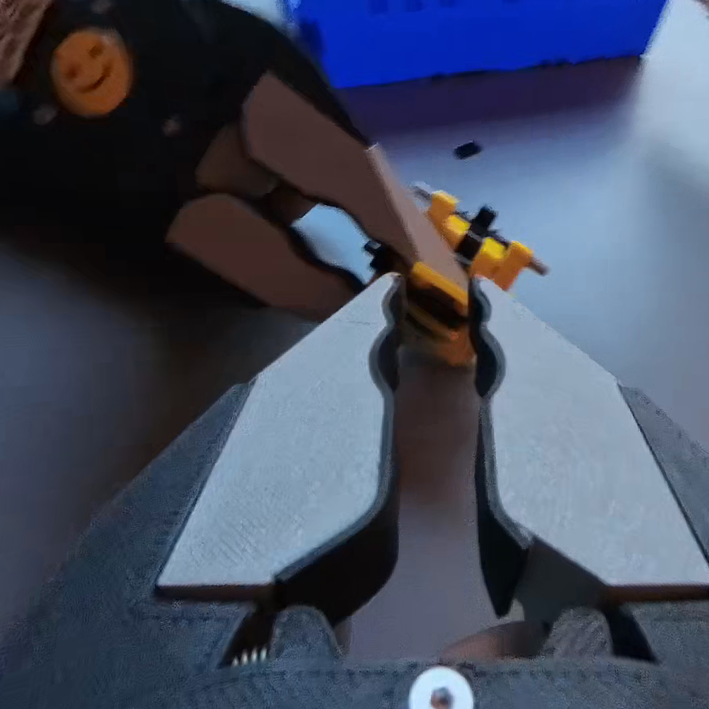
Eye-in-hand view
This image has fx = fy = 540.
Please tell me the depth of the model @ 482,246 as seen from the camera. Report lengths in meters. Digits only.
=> 0.189
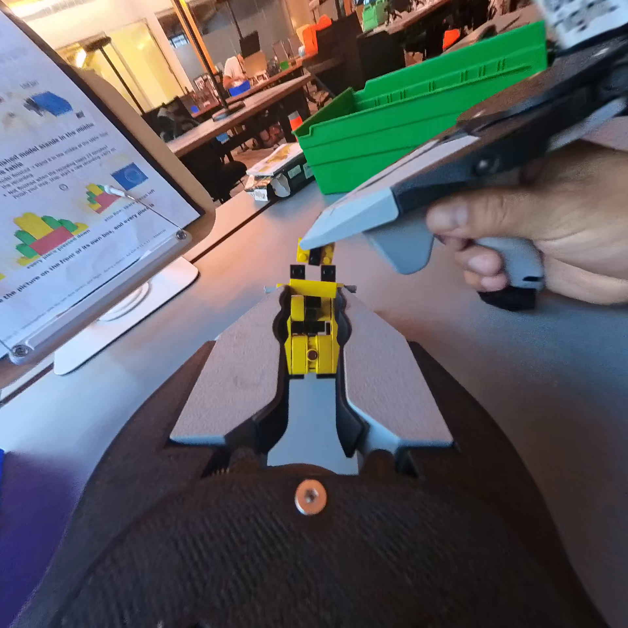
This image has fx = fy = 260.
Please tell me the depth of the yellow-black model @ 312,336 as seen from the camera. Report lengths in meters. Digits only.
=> 0.148
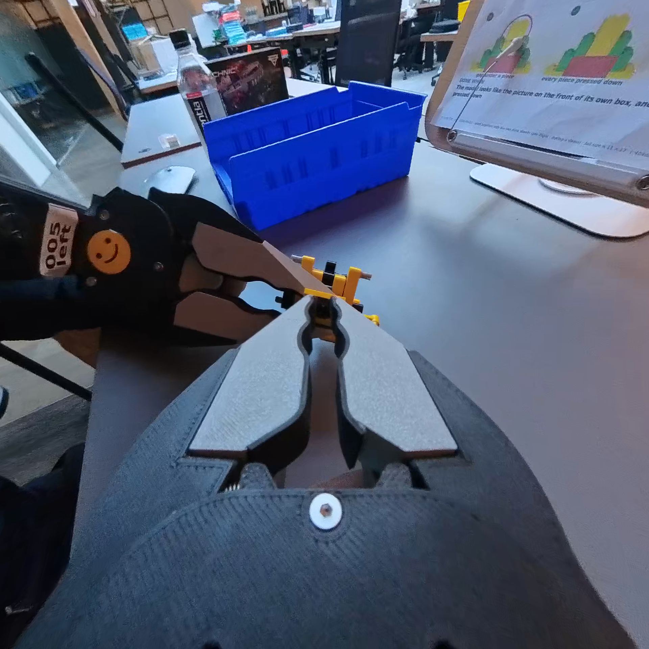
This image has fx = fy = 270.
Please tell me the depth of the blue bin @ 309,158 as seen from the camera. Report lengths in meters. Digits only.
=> 0.354
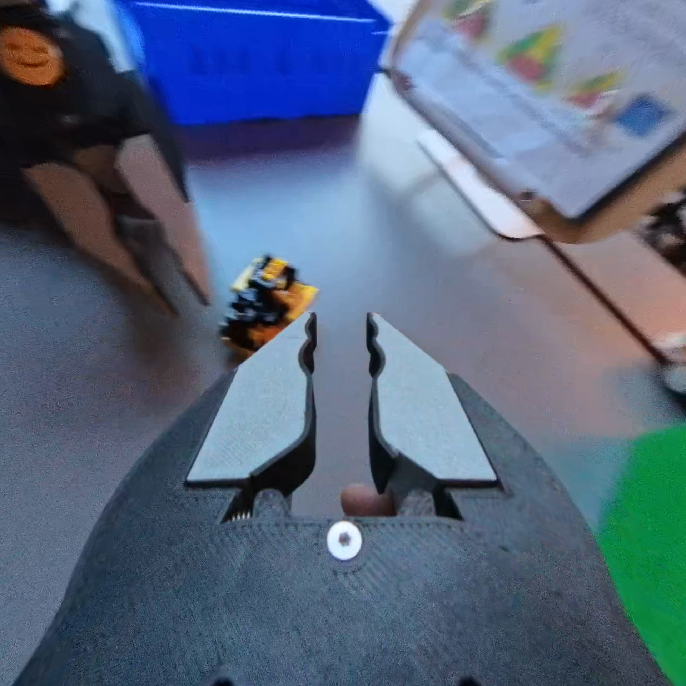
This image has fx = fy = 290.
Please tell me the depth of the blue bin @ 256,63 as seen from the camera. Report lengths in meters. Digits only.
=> 0.320
